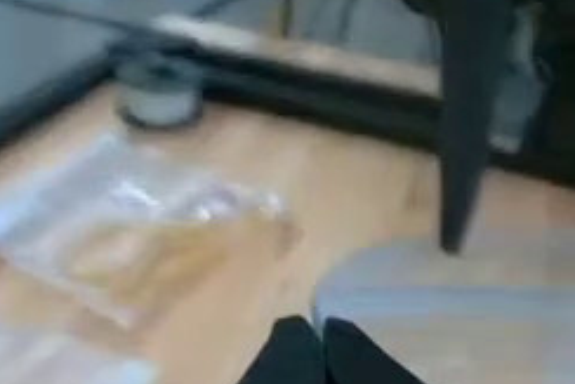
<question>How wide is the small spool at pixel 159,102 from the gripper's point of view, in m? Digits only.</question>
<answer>0.063</answer>
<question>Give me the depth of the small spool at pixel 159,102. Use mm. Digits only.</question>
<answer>579</answer>
